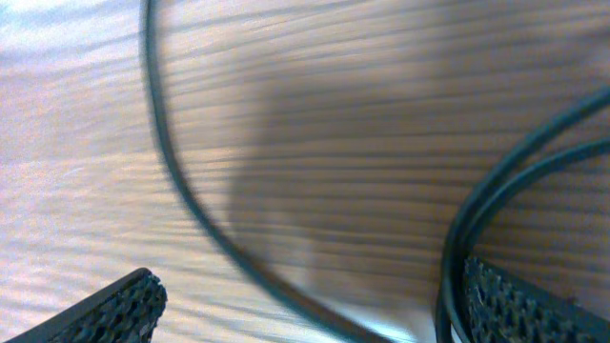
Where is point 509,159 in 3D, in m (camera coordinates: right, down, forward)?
(0.061, -0.004, 0.092)

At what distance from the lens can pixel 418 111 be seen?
10.3cm

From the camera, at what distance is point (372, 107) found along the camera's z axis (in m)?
0.11

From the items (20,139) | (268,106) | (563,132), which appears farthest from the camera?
(20,139)

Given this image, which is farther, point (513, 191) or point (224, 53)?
point (224, 53)

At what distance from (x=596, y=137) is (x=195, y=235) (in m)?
0.14

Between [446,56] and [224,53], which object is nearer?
[446,56]

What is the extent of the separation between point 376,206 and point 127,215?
12.3 centimetres

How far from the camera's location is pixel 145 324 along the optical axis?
0.276ft

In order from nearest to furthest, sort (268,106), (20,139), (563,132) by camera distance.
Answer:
(563,132) → (268,106) → (20,139)

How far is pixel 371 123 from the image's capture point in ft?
0.36

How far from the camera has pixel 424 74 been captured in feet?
0.34

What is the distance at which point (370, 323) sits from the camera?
0.350 feet

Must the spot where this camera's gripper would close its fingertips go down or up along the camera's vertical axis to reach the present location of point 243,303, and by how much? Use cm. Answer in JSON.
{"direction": "down", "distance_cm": 2.0}

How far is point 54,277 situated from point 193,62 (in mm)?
147

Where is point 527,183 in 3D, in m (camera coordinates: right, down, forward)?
(0.065, 0.004, 0.091)

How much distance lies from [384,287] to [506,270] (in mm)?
37

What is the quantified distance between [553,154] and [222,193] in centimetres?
11.6

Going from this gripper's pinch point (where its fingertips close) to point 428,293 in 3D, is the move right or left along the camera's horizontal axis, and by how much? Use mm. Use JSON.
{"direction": "right", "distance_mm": 40}

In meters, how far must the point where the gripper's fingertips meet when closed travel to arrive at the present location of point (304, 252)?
0.02

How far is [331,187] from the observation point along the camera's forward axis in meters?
0.11

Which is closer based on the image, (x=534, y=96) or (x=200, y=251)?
(x=534, y=96)

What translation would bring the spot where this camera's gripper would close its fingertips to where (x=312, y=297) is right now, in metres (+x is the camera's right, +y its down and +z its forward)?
(0.003, 0.013, 0.020)

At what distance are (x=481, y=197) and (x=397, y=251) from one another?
31mm

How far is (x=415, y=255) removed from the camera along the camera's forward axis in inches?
4.01

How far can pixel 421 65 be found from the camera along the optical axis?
103 millimetres

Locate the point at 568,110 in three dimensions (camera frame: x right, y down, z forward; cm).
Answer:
(7.4, -1.7, 8.7)
